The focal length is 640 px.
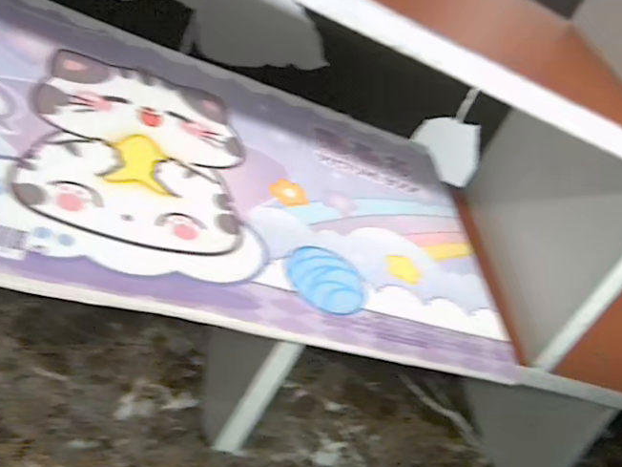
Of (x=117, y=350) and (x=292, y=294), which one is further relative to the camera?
(x=117, y=350)

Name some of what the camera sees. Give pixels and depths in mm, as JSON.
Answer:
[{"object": "pastel cartoon-cat spiral notebook", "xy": [149, 183], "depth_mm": 291}]

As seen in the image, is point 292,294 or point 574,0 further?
point 574,0

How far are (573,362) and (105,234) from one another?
0.24 metres

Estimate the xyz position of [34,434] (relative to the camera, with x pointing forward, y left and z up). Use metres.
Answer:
(0.335, 0.128, -0.088)

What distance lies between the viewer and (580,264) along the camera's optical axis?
302 millimetres

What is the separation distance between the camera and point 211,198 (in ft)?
0.99

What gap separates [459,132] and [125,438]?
1.244ft

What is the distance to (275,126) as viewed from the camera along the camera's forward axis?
0.37m

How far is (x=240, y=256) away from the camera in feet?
0.92

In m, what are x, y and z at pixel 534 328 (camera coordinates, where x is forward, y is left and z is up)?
(0.323, -0.117, -0.046)

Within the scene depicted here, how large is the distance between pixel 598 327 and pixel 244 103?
24.6 centimetres

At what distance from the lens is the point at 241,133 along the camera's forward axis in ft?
1.15

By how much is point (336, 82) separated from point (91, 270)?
0.35 metres

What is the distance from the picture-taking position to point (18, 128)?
11.13 inches

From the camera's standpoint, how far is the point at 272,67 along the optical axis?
1.793 feet

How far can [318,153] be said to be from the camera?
36.9 centimetres

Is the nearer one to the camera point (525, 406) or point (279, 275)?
point (279, 275)
